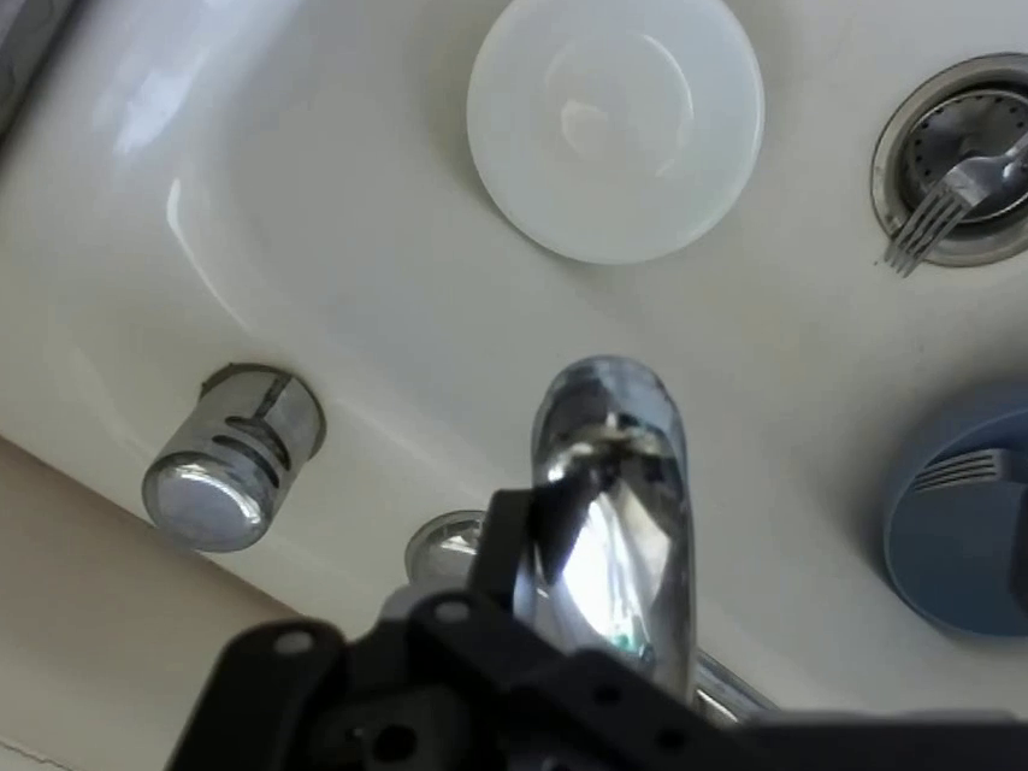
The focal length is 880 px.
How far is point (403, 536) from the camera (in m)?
0.354
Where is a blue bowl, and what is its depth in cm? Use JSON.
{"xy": [946, 545], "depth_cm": 54.2}
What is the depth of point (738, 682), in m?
0.399
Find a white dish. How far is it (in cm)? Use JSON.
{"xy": [614, 87], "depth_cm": 40.8}
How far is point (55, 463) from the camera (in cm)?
33.3
